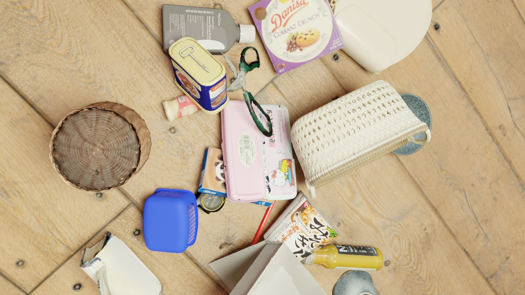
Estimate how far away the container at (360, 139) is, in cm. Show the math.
Edges: (305, 181), (426, 122)
Actual span ≈ 25.9 cm
Span in the image = √((426 − 305)² + (181 − 122)²) = 135 px
Focal length ≈ 380 px
Depth = focal length × actual span ÷ span in the image = 380 × 25.9 ÷ 135 = 72.9 cm
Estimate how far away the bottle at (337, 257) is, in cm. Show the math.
Edges: (304, 258), (382, 263)
Actual span ≈ 17.7 cm
Span in the image = √((382 − 304)² + (263 − 258)²) = 78 px
Depth = focal length × actual span ÷ span in the image = 380 × 17.7 ÷ 78 = 86.2 cm
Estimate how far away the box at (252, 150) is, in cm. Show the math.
Edges: (243, 101), (243, 202)
Actual span ≈ 20.0 cm
Span in the image = 202 − 101 = 101 px
Depth = focal length × actual span ÷ span in the image = 380 × 20.0 ÷ 101 = 75.2 cm
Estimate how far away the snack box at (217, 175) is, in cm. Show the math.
Edges: (198, 186), (273, 202)
Actual span ≈ 15.3 cm
Span in the image = √((273 − 198)² + (202 − 186)²) = 77 px
Depth = focal length × actual span ÷ span in the image = 380 × 15.3 ÷ 77 = 75.5 cm
